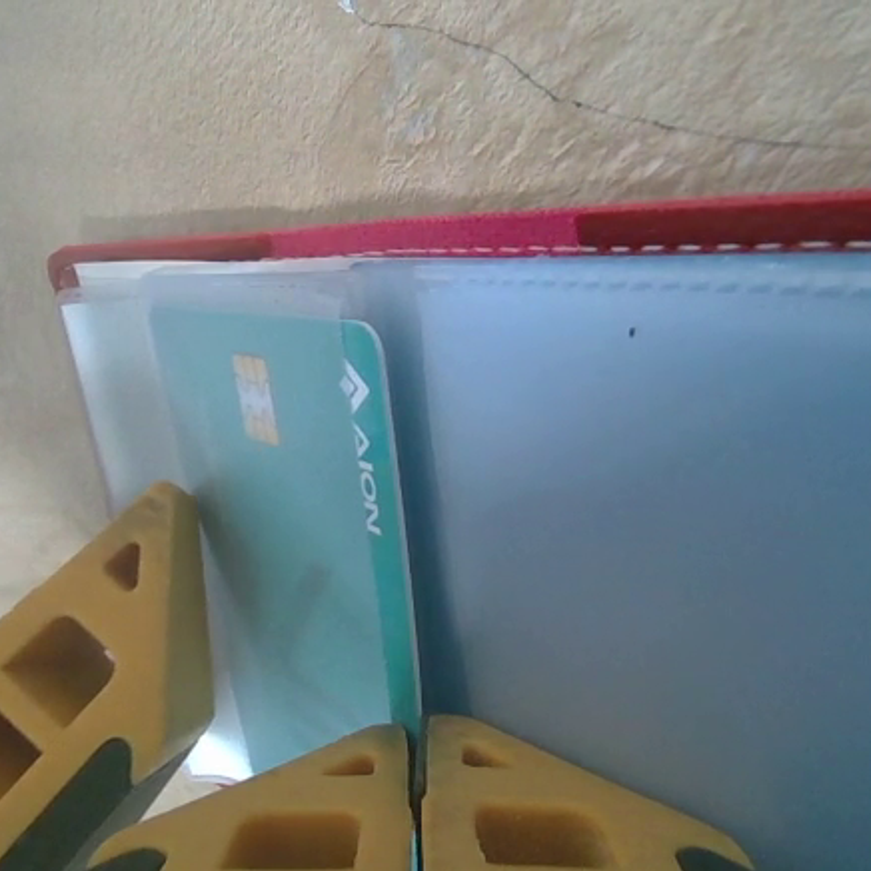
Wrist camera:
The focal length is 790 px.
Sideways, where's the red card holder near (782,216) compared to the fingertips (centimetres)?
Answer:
It comes to 2.6 centimeters to the right.
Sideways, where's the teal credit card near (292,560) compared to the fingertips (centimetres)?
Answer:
It comes to 1.7 centimeters to the left.
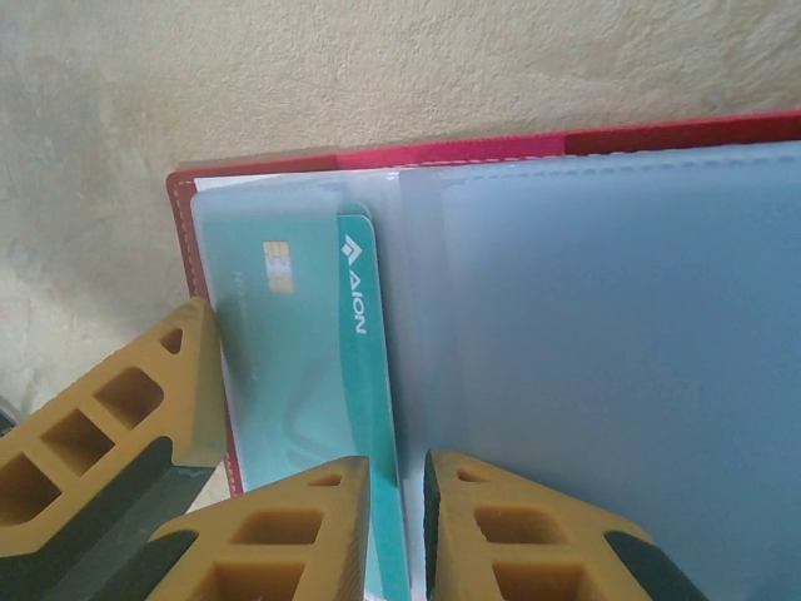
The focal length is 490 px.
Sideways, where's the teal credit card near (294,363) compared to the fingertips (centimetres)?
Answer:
It comes to 2.4 centimeters to the left.
